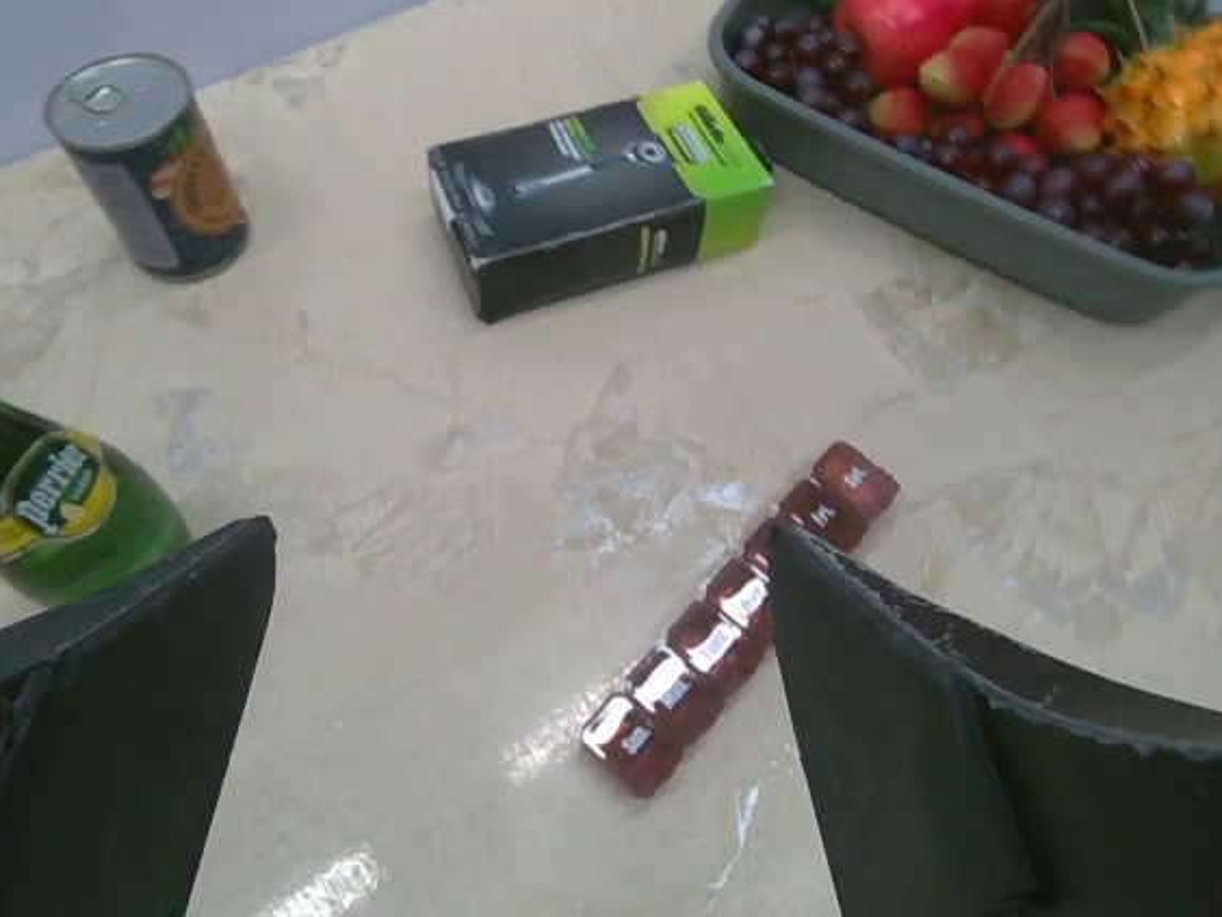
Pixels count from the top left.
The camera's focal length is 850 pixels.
With the black-and-green cardboard box at (x=577, y=202) as the reference, is the bottle to its left or right in the image?
left
With the camera as the reference point, is the bottle closer or farther than the black-and-green cardboard box at (x=577, y=202)?
closer
Is the 5 in finger gap wide enough to fit the black-and-green cardboard box at (x=577, y=202)?
yep
in the picture, is the black-and-green cardboard box at (x=577, y=202) down or up relative to the bottle?
up
